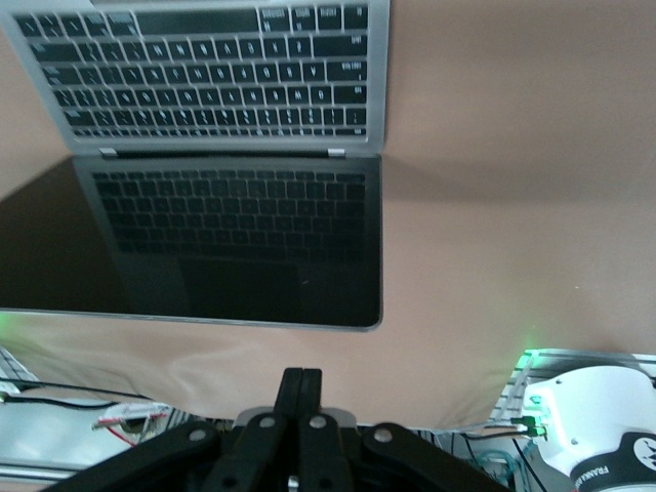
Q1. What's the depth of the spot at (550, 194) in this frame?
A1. 37.1cm

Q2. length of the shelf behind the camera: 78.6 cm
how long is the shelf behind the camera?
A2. 78.6 cm

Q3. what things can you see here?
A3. an open laptop, a pale tabletop, a black gripper, some cables, metal framing and a white robot part.

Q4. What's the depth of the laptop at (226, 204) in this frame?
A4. 30.0cm

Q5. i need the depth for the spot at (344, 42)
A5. 29.2cm

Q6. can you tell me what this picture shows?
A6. an open silver laptop with black keys sits on a pale, beige-looking table, seen upside down from above a black gripper, with white robot hardware and cables at the edge.

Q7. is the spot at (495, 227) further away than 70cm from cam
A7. no

